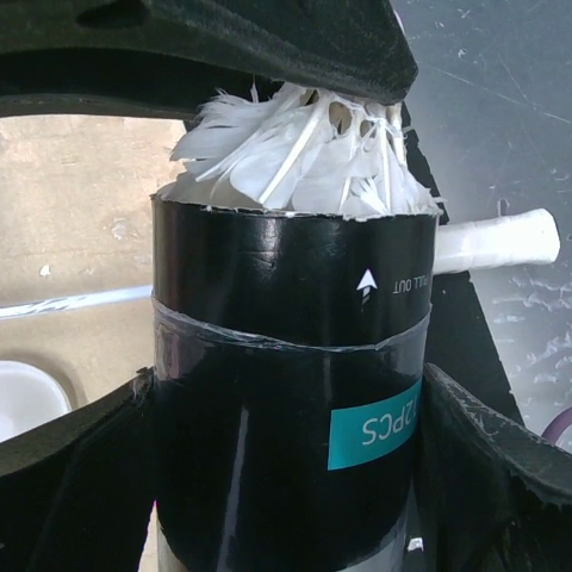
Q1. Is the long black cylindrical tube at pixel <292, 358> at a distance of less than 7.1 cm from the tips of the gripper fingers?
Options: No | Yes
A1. Yes

